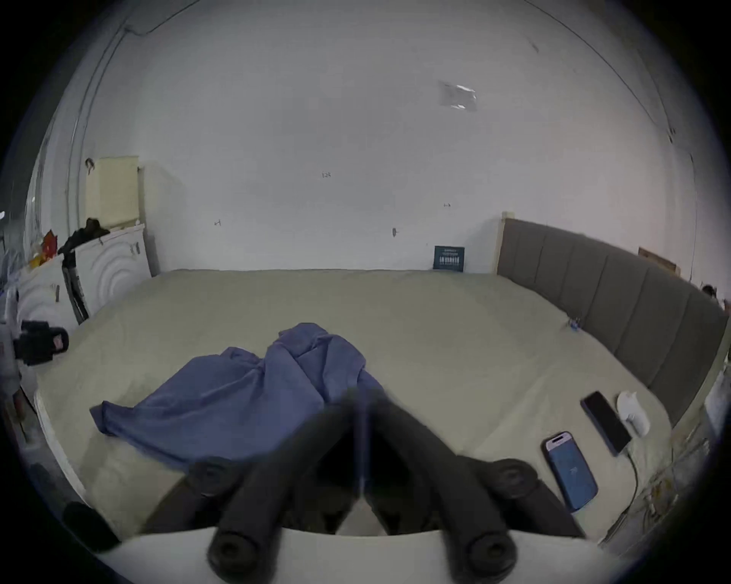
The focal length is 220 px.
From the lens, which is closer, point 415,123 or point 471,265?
point 415,123

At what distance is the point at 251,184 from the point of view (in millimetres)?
931

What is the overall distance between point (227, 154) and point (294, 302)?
0.947 m

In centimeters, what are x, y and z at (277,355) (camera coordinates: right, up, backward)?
(-16.0, -11.5, -36.1)

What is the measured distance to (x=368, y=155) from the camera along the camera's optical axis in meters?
0.905

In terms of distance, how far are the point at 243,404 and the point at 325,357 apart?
0.563ft

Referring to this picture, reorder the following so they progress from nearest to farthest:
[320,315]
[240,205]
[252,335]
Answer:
[252,335]
[320,315]
[240,205]

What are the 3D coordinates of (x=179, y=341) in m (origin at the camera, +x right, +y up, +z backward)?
(-0.492, -0.130, -0.423)

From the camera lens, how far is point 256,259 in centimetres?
108.2

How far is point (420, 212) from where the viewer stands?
1016mm

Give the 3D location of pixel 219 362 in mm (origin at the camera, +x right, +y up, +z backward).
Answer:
(-304, -144, -367)

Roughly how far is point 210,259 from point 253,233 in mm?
354

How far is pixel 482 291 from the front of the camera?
2.523ft

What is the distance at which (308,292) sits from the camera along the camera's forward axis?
76.4 cm

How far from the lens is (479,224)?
3.394 ft

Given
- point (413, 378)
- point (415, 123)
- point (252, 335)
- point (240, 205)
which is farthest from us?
point (240, 205)

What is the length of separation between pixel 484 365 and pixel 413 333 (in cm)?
19.1

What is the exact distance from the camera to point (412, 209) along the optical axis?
1009mm

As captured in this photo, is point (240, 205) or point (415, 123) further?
point (240, 205)

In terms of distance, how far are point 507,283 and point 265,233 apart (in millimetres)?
1206

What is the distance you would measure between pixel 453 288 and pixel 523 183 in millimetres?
853

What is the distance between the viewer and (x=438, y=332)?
20.77 inches

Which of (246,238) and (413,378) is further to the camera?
(246,238)
